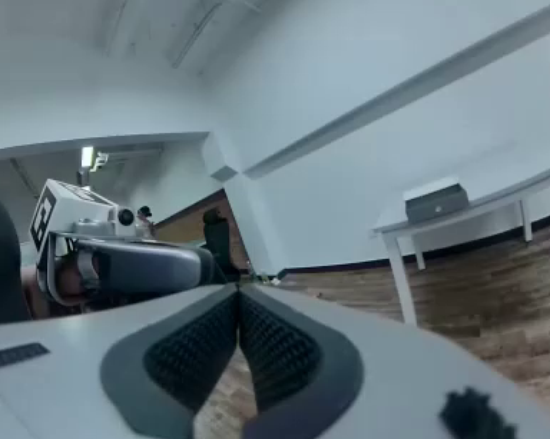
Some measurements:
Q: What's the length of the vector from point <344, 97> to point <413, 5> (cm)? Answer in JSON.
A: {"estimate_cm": 94.7}
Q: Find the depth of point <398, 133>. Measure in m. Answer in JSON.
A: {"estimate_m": 1.581}
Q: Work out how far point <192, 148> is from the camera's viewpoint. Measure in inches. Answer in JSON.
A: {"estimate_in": 117.7}
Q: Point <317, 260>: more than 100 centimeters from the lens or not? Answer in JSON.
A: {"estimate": true}
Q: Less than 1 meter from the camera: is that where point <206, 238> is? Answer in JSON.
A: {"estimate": false}
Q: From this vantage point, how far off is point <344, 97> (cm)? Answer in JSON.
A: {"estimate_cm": 159.6}
